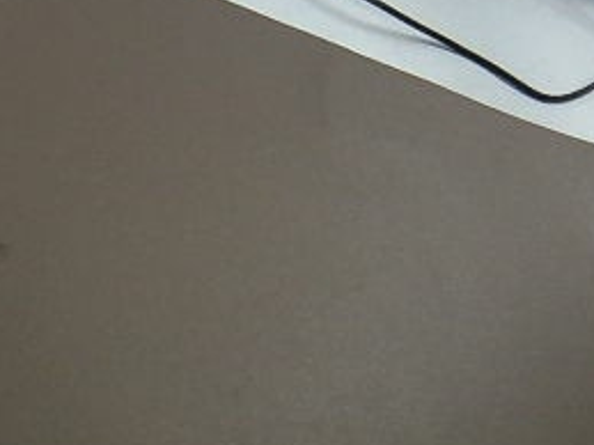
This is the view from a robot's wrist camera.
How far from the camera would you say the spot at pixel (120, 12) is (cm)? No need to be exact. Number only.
32

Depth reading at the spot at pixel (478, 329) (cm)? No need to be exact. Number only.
31

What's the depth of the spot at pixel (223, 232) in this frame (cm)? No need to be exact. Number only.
29

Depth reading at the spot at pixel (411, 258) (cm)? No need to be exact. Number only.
32

